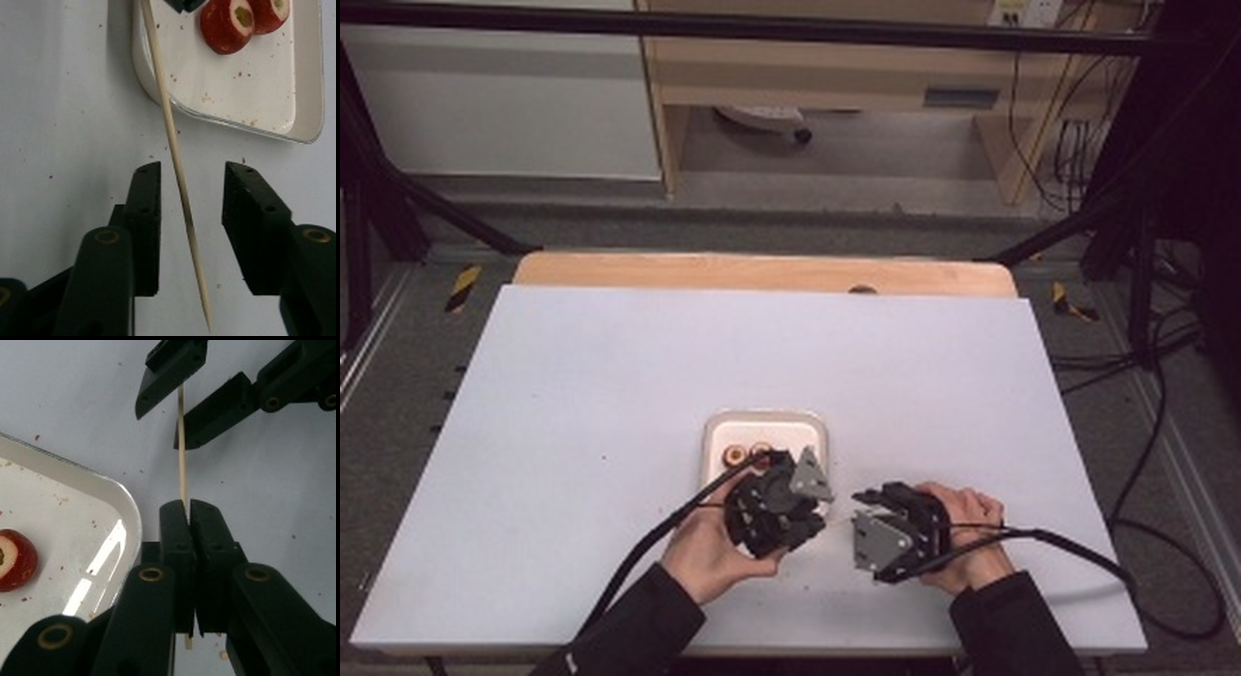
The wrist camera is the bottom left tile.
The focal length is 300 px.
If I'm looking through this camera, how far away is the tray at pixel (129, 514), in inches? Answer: 6.0 inches
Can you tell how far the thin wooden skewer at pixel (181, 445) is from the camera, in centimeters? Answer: 14.3 centimeters
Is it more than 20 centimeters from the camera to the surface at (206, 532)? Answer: no
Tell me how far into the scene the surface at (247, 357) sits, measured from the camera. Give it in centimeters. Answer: 19.6 centimeters
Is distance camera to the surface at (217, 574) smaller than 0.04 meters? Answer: no
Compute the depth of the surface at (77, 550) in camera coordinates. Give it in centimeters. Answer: 15.3 centimeters
